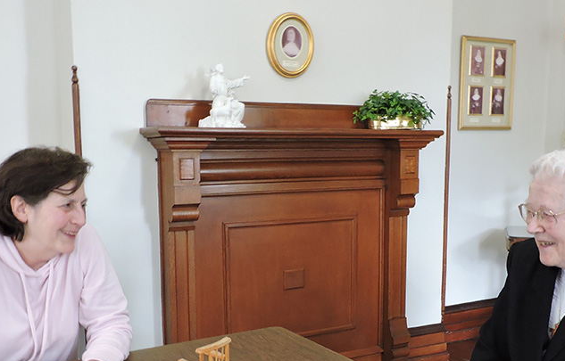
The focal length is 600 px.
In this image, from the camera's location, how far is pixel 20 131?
2751 millimetres

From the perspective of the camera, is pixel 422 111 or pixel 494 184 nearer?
pixel 422 111

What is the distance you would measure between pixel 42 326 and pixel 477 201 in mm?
3069

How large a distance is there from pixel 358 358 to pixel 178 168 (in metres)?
1.42

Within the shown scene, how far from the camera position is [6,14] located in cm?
269

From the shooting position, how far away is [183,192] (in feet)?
8.28

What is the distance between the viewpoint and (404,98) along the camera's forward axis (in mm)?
2965

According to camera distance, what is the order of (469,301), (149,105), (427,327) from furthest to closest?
(469,301) > (427,327) > (149,105)

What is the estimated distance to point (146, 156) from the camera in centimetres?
263

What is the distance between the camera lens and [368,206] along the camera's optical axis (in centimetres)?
308

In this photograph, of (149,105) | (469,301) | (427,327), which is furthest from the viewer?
(469,301)

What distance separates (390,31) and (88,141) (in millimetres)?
1602

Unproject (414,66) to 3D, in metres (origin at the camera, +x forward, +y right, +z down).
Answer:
(3.17, 0.71, -0.61)

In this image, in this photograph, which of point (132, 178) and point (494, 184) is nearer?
point (132, 178)

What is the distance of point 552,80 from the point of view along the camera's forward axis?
402cm

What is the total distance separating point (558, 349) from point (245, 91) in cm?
181

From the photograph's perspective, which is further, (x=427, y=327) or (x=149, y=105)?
(x=427, y=327)

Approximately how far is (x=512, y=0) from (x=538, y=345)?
303 centimetres

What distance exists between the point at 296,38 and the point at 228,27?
13.5 inches

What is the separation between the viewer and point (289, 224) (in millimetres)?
2883

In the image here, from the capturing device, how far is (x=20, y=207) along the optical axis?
4.98 ft

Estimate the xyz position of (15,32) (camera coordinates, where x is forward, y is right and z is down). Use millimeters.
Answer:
(2708, -1178, -656)

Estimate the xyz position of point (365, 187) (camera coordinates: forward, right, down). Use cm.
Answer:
(306, 43, 4)
